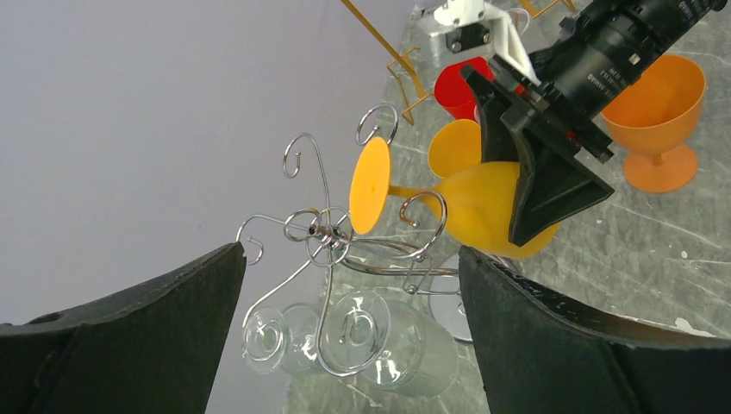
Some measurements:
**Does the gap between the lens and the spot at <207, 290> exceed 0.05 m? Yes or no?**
yes

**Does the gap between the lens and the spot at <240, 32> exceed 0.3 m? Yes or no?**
yes

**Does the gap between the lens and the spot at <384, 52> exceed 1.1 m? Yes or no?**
no

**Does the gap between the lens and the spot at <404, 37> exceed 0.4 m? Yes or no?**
yes

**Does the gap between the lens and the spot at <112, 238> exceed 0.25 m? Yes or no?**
yes

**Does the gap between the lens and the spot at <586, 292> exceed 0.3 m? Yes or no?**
yes

